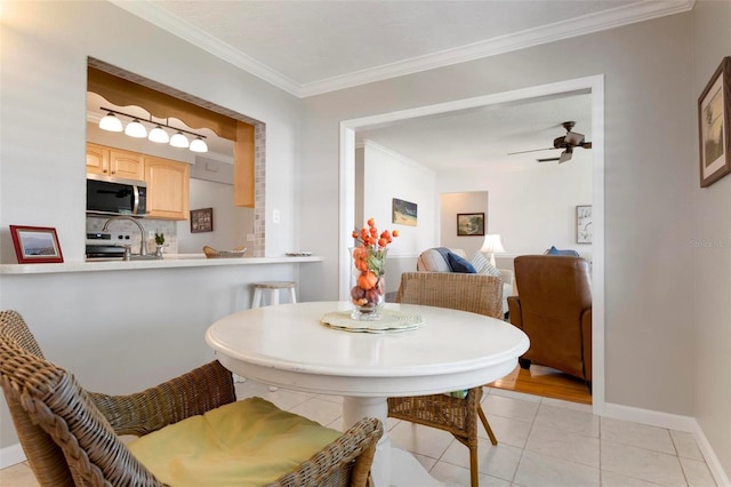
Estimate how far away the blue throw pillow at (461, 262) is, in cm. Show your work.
Endpoints: (446, 257), (476, 272)
Physical size ≈ 38.7 cm
Size in pixels = sqrt((476 - 446)^2 + (272 - 257)^2) = 34 px
Focal length ≈ 390 px
Distance from the camera = focal length * physical size / size in pixels = 390 * 38.7 / 34 = 443.9 cm
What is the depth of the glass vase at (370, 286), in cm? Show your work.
Endpoints: (361, 244), (361, 320)
Physical size ≈ 25.9 cm
Size in pixels = 320 - 244 = 76 px
Distance from the camera = focal length * physical size / size in pixels = 390 * 25.9 / 76 = 132.9 cm
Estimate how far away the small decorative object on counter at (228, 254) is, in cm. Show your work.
Endpoints: (202, 251), (245, 252)
Physical size ≈ 34.6 cm
Size in pixels = sqrt((245 - 202)^2 + (252 - 251)^2) = 43 px
Distance from the camera = focal length * physical size / size in pixels = 390 * 34.6 / 43 = 313.8 cm
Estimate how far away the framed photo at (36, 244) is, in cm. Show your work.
Endpoints: (13, 244), (60, 244)
Physical size ≈ 22.0 cm
Size in pixels = 60 - 13 = 47 px
Distance from the camera = focal length * physical size / size in pixels = 390 * 22.0 / 47 = 182.6 cm
